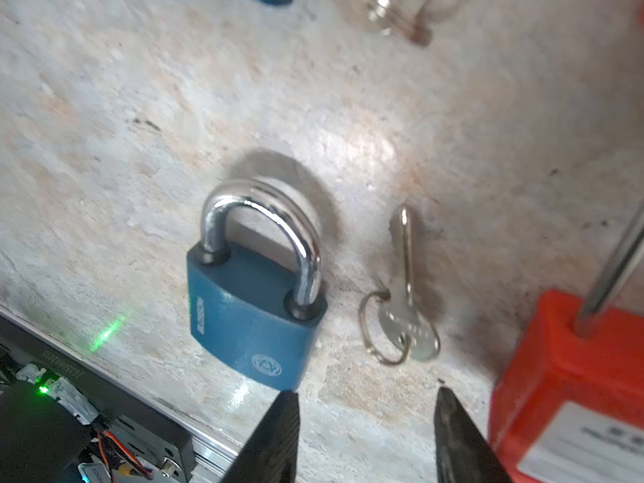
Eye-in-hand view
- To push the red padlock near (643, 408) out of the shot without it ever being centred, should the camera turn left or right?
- Left
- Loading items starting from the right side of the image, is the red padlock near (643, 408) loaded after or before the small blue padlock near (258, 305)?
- Before
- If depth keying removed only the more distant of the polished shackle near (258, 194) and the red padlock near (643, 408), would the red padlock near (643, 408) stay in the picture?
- Yes
